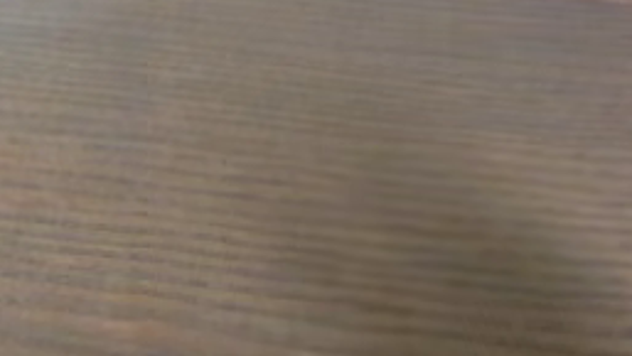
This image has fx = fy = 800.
Quick one: point (15, 229) or point (591, 192), which is farther out from the camera?
1: point (15, 229) 2: point (591, 192)
Answer: 2: point (591, 192)
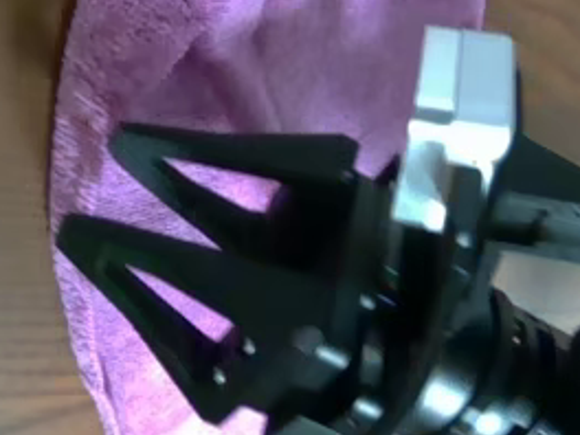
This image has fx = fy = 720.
Quick one: point (398, 7) or point (99, 56), which is farther out from the camera?
1: point (398, 7) 2: point (99, 56)
Answer: 1: point (398, 7)
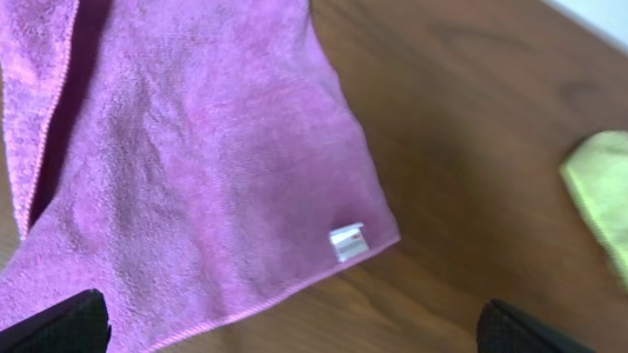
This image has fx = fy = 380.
Quick one: point (515, 48) or point (24, 24), which is farther out from the camera?
1: point (24, 24) 2: point (515, 48)
Answer: 2: point (515, 48)
